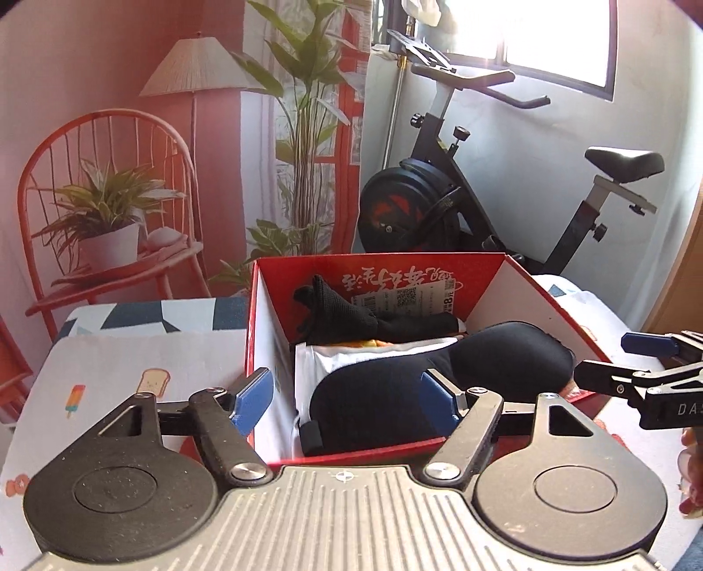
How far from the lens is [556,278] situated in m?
0.63

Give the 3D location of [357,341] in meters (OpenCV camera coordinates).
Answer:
(0.012, 0.043, 0.312)

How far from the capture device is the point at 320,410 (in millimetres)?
230

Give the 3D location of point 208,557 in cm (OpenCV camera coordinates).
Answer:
(-2.1, 4.0, 3.5)

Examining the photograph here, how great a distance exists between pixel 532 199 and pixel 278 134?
0.93 m

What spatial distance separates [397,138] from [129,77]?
1.20m

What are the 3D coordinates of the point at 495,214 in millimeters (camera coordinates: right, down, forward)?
(612, -334, 1209)

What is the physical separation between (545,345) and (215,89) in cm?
73.0

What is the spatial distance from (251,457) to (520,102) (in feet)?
4.18

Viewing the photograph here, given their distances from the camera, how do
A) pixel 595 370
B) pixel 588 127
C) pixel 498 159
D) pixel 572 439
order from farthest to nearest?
pixel 498 159 > pixel 588 127 > pixel 595 370 > pixel 572 439

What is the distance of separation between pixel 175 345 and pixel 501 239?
1.22 metres

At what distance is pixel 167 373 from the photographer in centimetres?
35.7

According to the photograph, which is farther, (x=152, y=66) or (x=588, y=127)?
(x=588, y=127)

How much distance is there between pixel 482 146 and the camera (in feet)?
3.76

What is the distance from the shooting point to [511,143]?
1.04 metres

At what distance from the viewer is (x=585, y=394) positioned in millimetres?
196

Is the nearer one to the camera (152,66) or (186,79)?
(152,66)

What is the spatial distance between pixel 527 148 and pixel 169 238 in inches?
47.47

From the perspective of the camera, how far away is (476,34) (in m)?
1.05

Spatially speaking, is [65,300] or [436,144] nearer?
[65,300]

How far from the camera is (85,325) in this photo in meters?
0.41

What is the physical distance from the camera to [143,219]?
1.964 feet

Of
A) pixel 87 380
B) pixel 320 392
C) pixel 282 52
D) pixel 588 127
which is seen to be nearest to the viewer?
pixel 320 392
